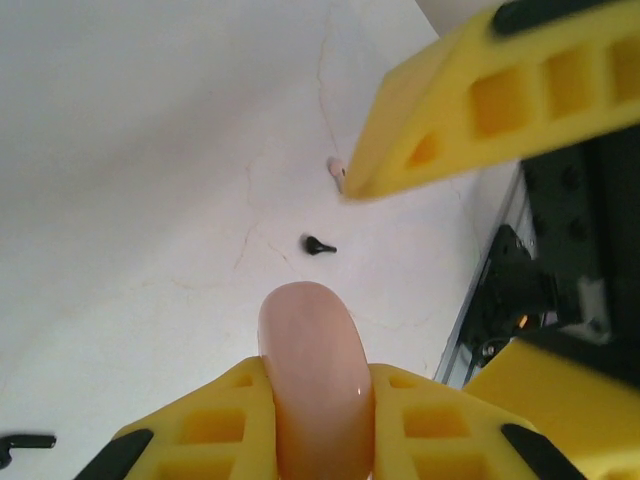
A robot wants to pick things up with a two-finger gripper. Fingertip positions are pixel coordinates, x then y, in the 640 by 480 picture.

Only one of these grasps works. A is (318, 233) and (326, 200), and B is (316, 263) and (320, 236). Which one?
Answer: B

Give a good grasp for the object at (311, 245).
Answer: [[316, 269], [322, 233]]

